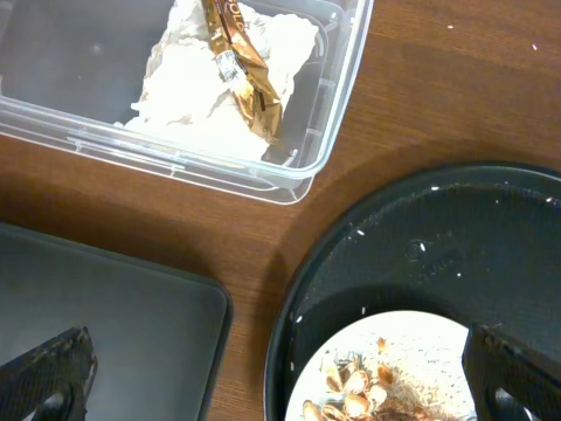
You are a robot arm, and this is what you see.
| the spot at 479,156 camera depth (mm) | 333 |
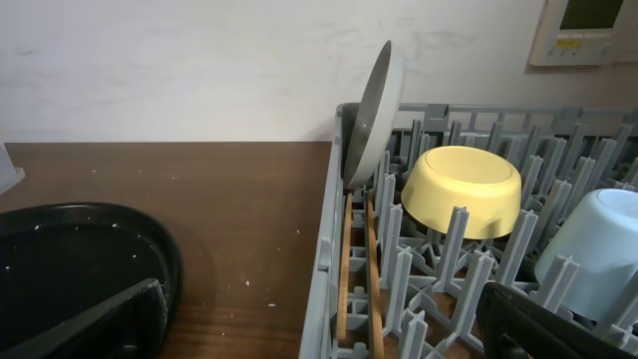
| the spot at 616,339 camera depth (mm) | 231 |
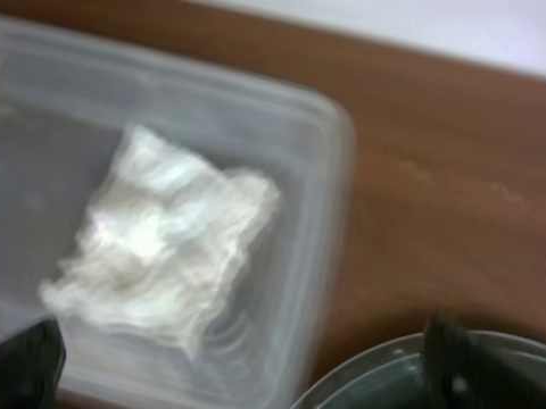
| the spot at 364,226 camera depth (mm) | 315 |
